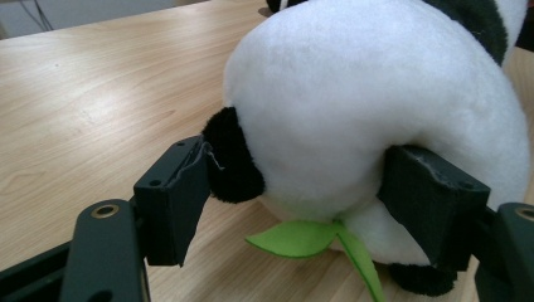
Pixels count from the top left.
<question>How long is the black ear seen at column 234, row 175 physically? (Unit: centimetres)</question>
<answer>Around 3.6 cm</answer>
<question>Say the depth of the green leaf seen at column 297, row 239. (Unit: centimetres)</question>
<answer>Around 11.3 cm</answer>
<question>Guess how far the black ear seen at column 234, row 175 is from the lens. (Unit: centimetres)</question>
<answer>Around 10.3 cm</answer>
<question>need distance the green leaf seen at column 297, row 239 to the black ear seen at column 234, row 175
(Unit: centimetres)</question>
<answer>Around 3.8 cm</answer>
